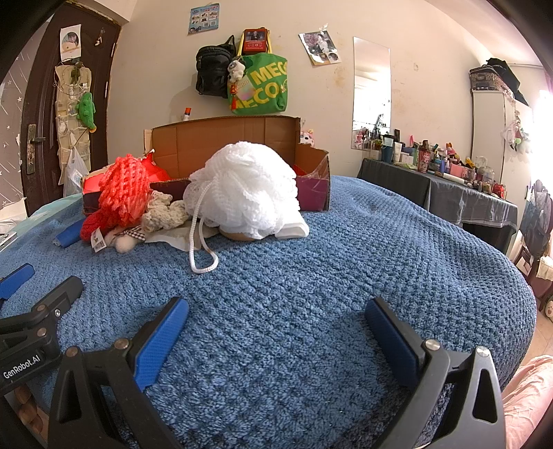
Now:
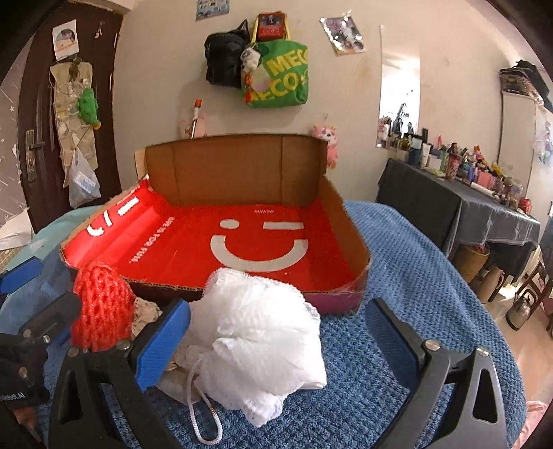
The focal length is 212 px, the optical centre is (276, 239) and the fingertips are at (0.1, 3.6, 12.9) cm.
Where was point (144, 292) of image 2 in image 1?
[159, 189]
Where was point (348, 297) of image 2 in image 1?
[317, 185]
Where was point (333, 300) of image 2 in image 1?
[307, 187]
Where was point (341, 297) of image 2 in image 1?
[312, 183]
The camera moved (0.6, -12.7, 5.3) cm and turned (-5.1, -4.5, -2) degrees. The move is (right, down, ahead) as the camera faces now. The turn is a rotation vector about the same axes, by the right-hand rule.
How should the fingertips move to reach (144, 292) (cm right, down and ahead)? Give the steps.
Match in image 1: (159, 189)
Lens distortion: too large to triangulate
Depth by eye ≈ 16.9 cm
Right of the camera ≈ -12.6 cm
Down from the camera ≈ 5.0 cm
From the fingertips = (right, down, depth) - fingertips = (-12.6, 5.0, 16.9) - (0.1, 3.6, 12.9) = (-12.7, 1.4, 4.0) cm
Between the fingers? no
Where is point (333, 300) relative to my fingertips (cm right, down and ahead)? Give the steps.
Match in image 1: (307, 187)
Lens distortion: small
With the camera's turn undone = (307, 187) rotated by (5.1, 4.5, 2) degrees = (328, 167)
Shift in y = 167 - 300 = -133 px
Pixels from centre = 167 - 239 = -72 px
Depth = (focal length · move down - pixels from centre · move ahead) / shift = (212 · (-12.7) - (-72) · 5.3) / (-133) = (-2692.4 - (-381.6)) / (-133) = -2310.8 / (-133) = 17.4 cm
Right of the camera ≈ 4.9 cm
Down from the camera ≈ 5.3 cm
From the fingertips = (right, down, depth) - fingertips = (4.9, 5.3, 17.4) - (0.1, 3.6, 12.9) = (4.8, 1.7, 4.5) cm
Between the fingers? no
